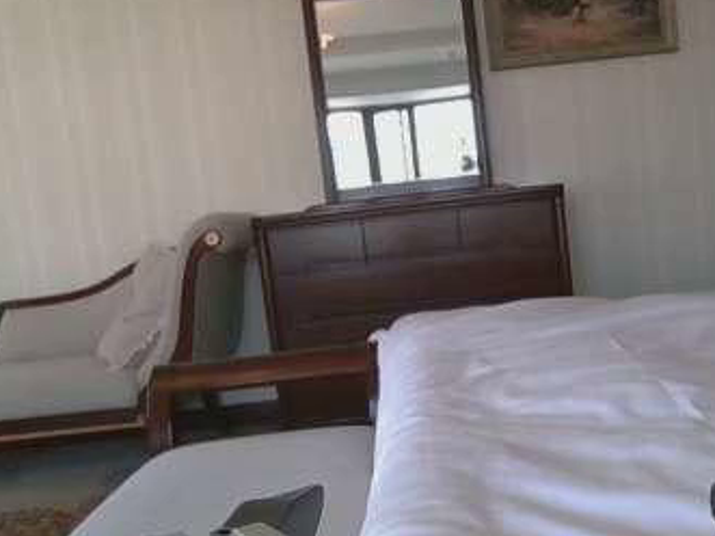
In camera coordinates, the spot at pixel (x=351, y=405) has a depth of 320.5 cm.
From the lens, the spot at pixel (x=402, y=504) is about 66.9 cm away.
Between the spot at pixel (x=556, y=476) and the spot at pixel (x=405, y=403), the nearer to the camera turns out to be the spot at pixel (x=556, y=476).
Between the spot at pixel (x=636, y=381) and the spot at pixel (x=396, y=202), the lens is nearest to the spot at pixel (x=636, y=381).
From where the picture was taken, the spot at pixel (x=145, y=351) is about 312.1 cm away.
